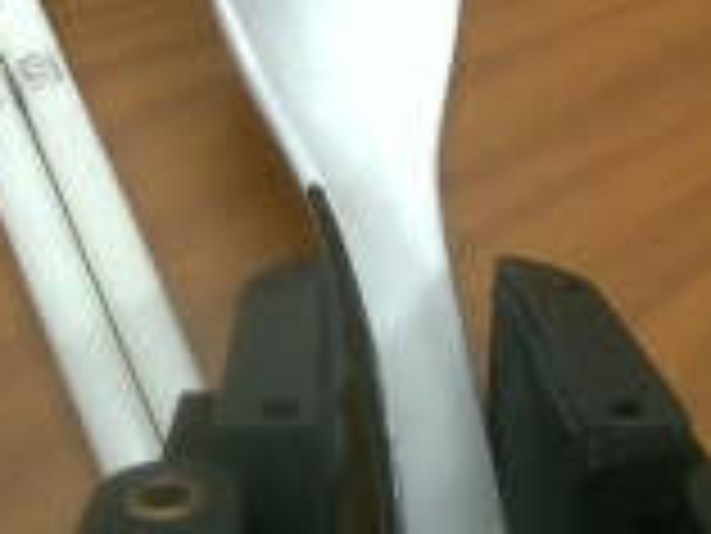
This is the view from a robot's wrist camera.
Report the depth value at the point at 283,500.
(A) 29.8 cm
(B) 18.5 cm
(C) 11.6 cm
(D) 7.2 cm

D

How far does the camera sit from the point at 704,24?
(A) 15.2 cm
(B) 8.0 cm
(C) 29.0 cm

A

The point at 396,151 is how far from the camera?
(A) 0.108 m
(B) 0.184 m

A

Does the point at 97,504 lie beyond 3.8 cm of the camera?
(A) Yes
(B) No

A

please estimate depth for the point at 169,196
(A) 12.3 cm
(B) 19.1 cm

A

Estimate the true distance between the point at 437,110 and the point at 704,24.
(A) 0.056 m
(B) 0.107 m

A

